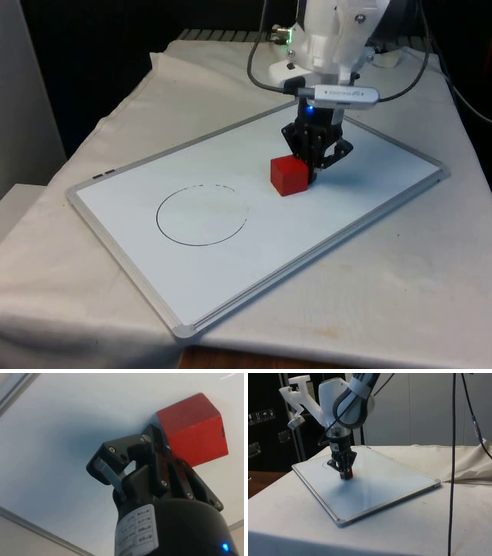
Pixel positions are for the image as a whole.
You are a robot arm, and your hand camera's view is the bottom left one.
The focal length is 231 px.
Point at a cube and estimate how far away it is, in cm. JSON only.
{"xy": [192, 430], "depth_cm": 20.1}
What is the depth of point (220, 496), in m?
0.35
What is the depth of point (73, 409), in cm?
24.0
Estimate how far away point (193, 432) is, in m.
0.20
